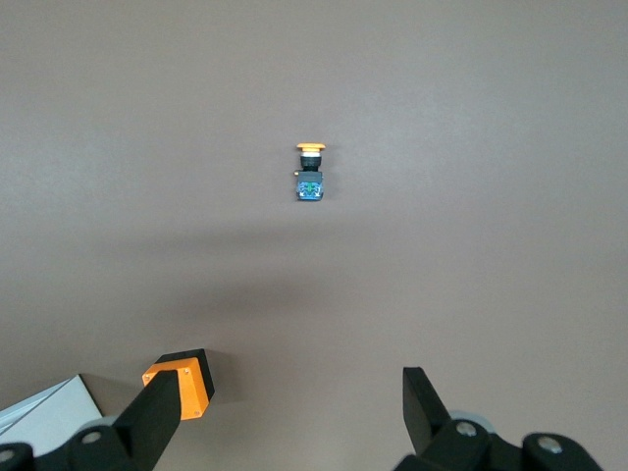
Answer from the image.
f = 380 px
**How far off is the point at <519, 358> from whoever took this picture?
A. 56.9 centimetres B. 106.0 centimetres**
A

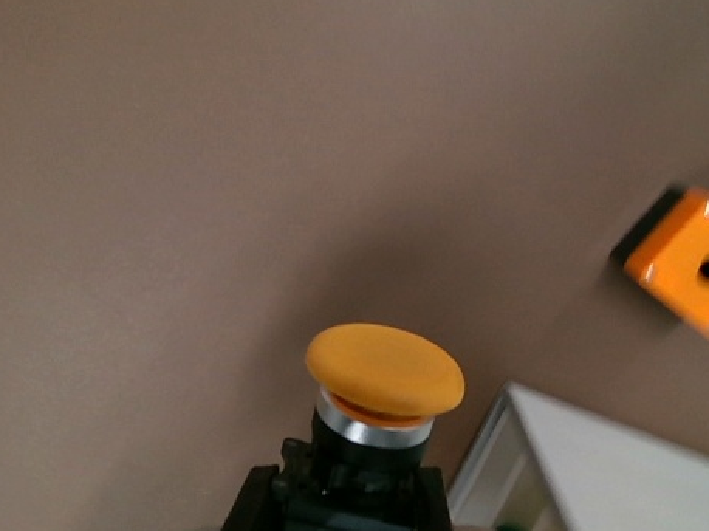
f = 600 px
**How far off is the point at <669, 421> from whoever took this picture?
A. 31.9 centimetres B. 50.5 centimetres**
B

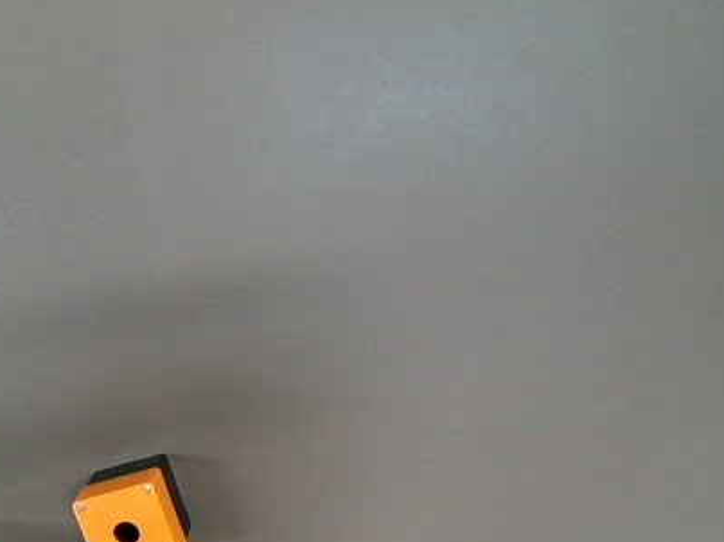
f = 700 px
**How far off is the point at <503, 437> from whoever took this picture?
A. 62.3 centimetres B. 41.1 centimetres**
A

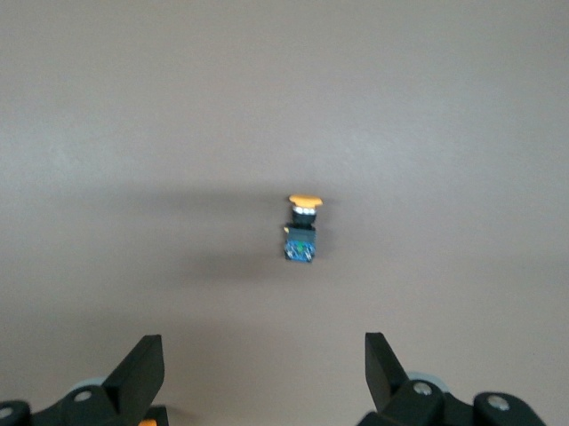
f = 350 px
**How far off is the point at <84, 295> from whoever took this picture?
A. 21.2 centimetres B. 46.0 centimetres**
B

